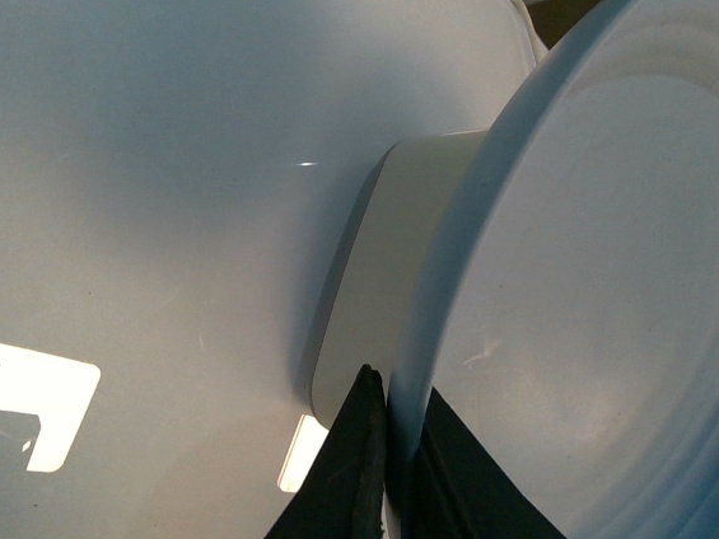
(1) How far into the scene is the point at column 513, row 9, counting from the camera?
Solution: About 555 millimetres.
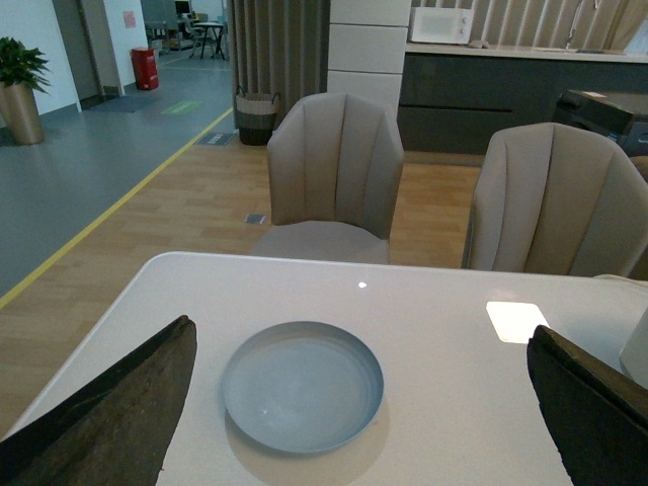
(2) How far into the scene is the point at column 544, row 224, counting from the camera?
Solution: About 1189 millimetres.
